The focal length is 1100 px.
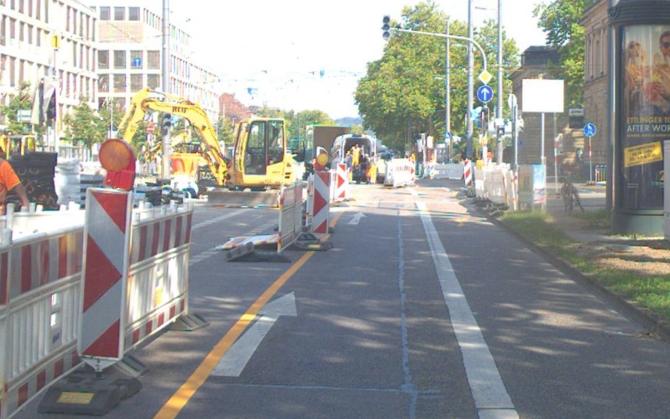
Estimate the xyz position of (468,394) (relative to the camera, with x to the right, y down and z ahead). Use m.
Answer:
(0.92, 1.21, 7.58)

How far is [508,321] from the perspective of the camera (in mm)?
10897

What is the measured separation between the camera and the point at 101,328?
717 cm

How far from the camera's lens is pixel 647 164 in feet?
68.6

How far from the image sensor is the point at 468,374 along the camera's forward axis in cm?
816

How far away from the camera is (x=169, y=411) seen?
688 centimetres

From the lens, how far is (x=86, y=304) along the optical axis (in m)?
7.22

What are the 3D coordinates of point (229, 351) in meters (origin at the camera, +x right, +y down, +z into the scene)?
(-0.84, 1.08, 8.97)

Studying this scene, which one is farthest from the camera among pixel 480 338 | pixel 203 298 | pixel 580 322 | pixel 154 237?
pixel 203 298

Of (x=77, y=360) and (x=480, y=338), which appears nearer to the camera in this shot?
(x=77, y=360)

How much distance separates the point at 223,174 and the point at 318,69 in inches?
867

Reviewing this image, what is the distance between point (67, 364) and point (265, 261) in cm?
926

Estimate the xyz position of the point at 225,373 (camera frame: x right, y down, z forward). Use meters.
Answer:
(-0.79, 1.13, 8.11)

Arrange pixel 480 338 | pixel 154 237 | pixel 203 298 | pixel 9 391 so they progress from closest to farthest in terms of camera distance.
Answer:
pixel 9 391 < pixel 154 237 < pixel 480 338 < pixel 203 298

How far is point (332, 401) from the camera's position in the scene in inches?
284

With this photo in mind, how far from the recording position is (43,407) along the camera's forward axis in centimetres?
690

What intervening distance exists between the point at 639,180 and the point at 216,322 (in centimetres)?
1281

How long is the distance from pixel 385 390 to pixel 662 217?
1457 centimetres

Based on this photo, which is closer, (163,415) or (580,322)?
(163,415)

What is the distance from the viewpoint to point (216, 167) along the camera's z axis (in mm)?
33576

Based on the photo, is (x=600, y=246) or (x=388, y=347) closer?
(x=388, y=347)

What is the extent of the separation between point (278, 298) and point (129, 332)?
4858mm

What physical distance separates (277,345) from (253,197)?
23.0 metres
